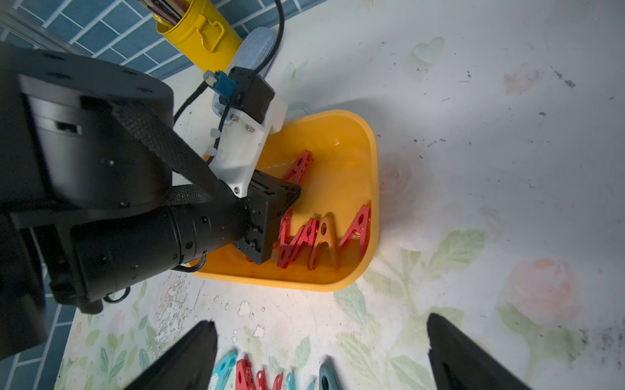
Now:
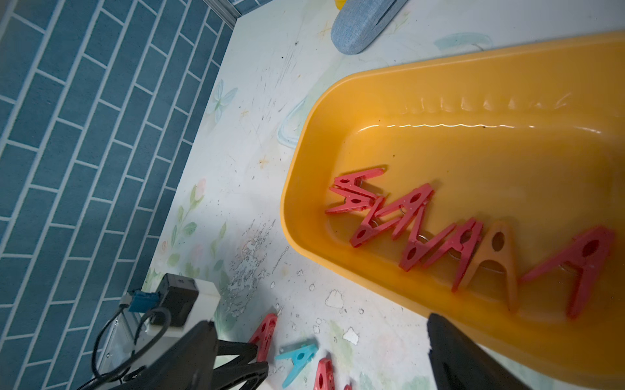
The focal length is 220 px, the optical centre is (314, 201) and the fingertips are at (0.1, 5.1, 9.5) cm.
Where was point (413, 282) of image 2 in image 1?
[289, 271]
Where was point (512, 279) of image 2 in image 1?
[332, 250]
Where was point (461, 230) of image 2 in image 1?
[306, 228]
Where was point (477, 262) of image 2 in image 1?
[315, 245]
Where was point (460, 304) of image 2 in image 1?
[314, 274]
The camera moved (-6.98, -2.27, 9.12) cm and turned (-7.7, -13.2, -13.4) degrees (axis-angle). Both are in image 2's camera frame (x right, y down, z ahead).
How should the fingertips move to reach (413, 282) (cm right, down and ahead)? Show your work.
In image 1: (289, 271)
Lens distortion: small
With the camera's turn undone = (289, 271) rotated by (7.7, 13.2, 13.4) degrees = (328, 238)
Shift in x = 328 − 413 = -85 px
Pixels from centre = 328 − 314 = 14 px
Depth = (focal length × move right − pixels from centre × move ahead) / shift = (220 × (-6.98) − 14 × 9.12) / (-85) = (-1535.6 − 127.68) / (-85) = -1663.28 / (-85) = 19.6 cm
Right of the camera ≈ 8.8 cm
Down from the camera ≈ 6.8 cm
From the fingertips = (right, down, depth) − fingertips = (8.8, 6.8, 19.6) − (0.1, 5.1, 9.5) = (8.7, 1.7, 10.1) cm
Between the fingers? no
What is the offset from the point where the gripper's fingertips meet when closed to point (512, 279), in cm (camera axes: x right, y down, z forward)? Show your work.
In image 1: (332, 250)
Lens distortion: small
With the camera's turn undone = (332, 250) rotated by (7.7, 13.2, 13.4) degrees = (375, 230)
Shift in x = 375 − 512 = -137 px
Pixels from centre = 375 − 314 = 61 px
Depth = (focal length × move right − pixels from centre × move ahead) / shift = (220 × (-6.98) − 61 × 9.12) / (-137) = (-1535.6 − 556.32) / (-137) = -2091.92 / (-137) = 15.3 cm
Right of the camera ≈ 13.8 cm
Down from the camera ≈ 5.1 cm
From the fingertips = (right, down, depth) − fingertips = (13.8, 5.1, 15.3) − (0.1, 5.1, 9.5) = (13.7, 0.0, 5.8) cm
Between the fingers? no
